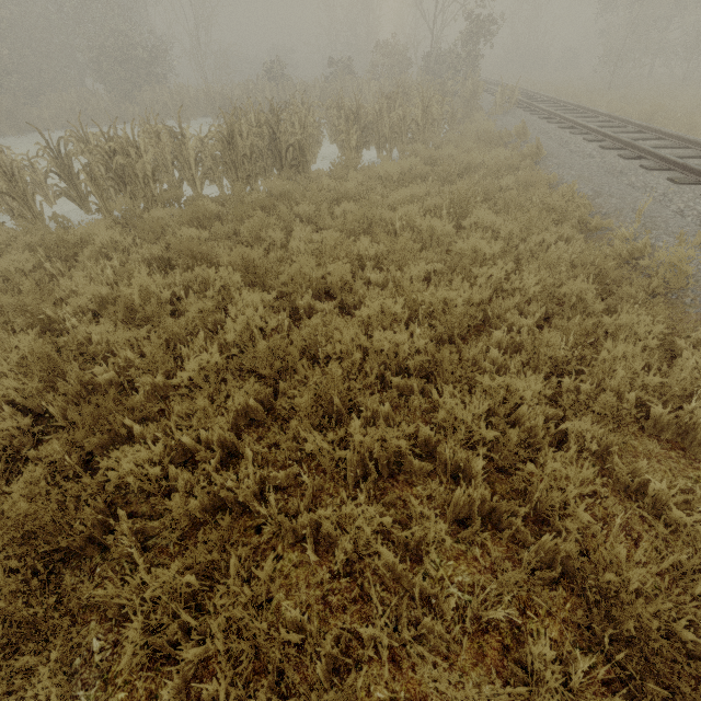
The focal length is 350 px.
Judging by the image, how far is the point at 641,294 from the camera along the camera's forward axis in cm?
436

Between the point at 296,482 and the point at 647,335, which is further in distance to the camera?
the point at 647,335

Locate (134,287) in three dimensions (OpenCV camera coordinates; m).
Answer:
(-2.96, -0.86, 4.80)

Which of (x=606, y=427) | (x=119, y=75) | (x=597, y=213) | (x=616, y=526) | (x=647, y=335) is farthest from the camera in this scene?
(x=119, y=75)

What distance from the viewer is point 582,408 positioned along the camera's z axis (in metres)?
3.28

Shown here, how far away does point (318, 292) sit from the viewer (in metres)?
5.34

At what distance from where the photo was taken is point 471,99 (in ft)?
50.5

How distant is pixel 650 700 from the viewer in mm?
1854

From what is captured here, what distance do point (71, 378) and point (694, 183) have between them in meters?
10.7

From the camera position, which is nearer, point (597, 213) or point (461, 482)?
point (461, 482)

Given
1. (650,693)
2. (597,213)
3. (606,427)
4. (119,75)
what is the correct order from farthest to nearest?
(119,75)
(597,213)
(606,427)
(650,693)

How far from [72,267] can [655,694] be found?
27.8ft

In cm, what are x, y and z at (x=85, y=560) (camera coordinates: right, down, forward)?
(-205, 162, 271)

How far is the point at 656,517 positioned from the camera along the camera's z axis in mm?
2799

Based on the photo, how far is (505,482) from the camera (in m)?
3.07

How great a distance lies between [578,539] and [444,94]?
19289 mm

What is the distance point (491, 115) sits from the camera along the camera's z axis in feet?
50.1

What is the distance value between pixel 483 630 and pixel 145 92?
1093 inches

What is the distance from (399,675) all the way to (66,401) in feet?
12.9

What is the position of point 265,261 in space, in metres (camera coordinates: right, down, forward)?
(-1.40, -1.47, 5.77)

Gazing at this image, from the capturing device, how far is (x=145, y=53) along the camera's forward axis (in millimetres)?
21234

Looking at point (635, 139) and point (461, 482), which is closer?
point (461, 482)

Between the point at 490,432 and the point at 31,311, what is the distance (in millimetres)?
5900
